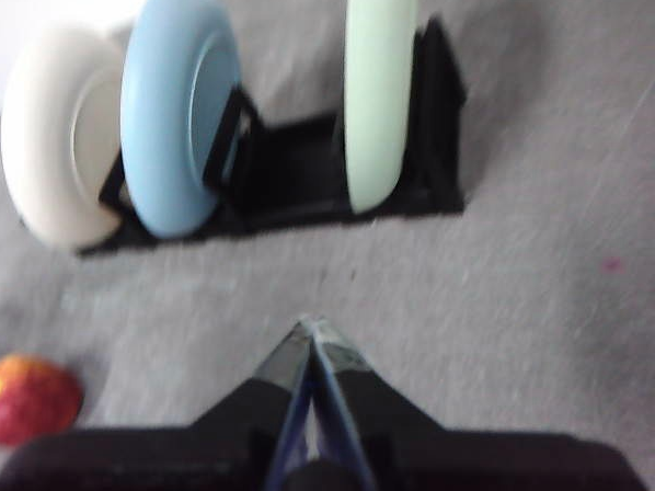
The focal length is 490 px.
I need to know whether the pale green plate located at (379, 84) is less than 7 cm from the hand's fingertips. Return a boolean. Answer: false
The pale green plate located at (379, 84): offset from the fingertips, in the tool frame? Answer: right 3.1 cm, then up 5.5 cm, then forward 12.5 cm
